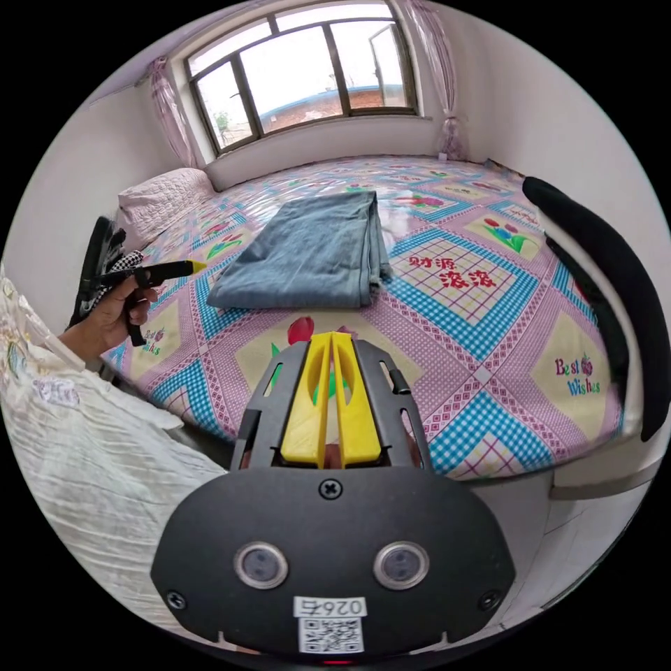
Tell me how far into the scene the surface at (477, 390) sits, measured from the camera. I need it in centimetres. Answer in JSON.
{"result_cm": 18.6}
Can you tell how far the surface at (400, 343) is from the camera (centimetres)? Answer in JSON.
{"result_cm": 23.0}
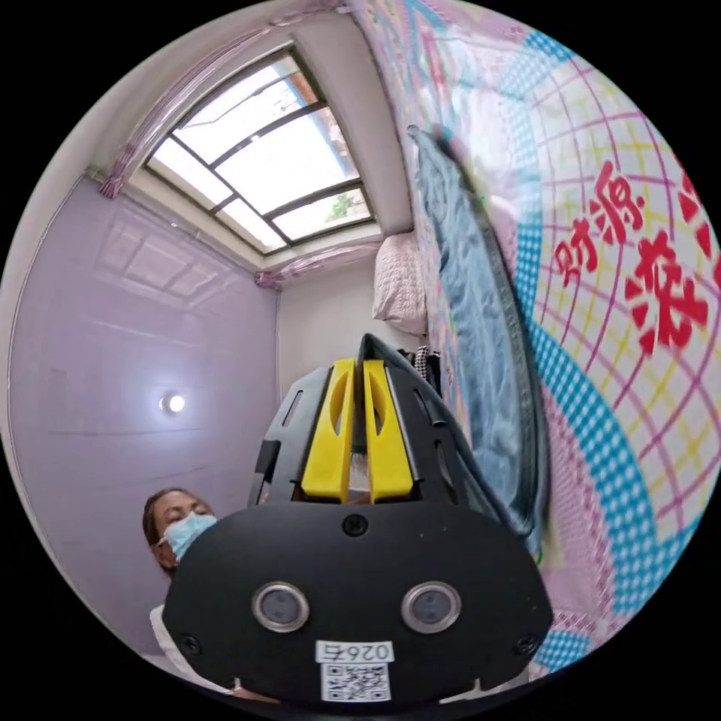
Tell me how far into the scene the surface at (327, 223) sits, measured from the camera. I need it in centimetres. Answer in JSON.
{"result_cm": 206.9}
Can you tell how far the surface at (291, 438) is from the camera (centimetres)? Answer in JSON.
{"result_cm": 7.5}
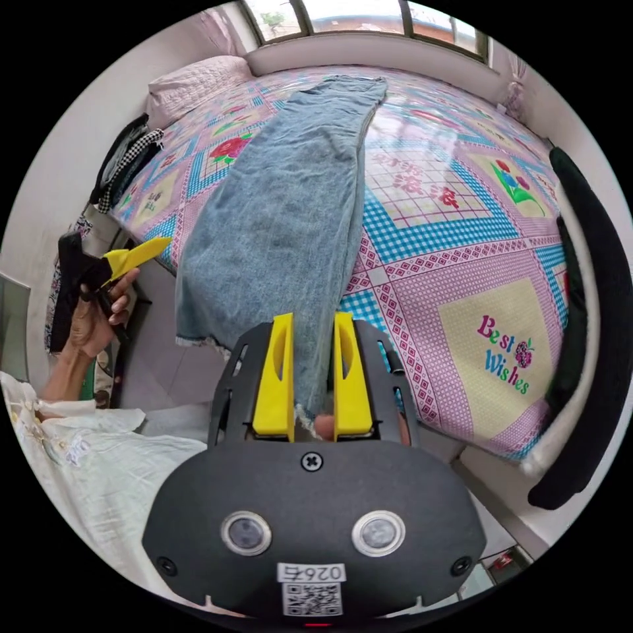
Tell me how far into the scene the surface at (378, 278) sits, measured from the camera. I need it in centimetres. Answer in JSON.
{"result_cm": 19.1}
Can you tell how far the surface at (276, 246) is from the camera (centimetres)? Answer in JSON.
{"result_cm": 20.0}
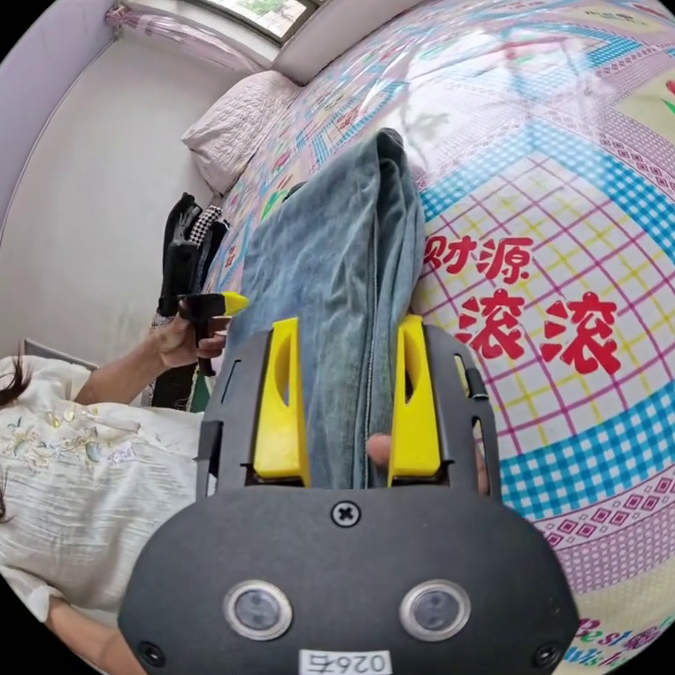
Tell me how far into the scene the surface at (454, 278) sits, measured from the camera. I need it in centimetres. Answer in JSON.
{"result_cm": 15.6}
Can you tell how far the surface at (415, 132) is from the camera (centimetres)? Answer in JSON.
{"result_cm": 22.9}
